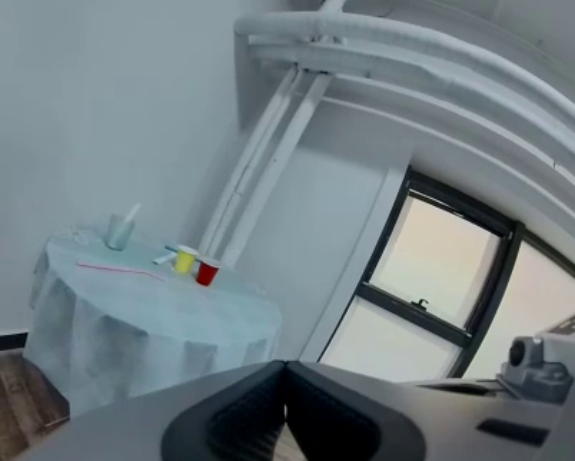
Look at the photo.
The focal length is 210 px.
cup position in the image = (x=118, y=231)
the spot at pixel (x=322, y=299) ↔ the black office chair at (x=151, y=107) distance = can't see any black office chair
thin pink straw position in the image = (x=112, y=268)
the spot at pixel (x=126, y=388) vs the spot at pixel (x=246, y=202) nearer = the spot at pixel (x=126, y=388)
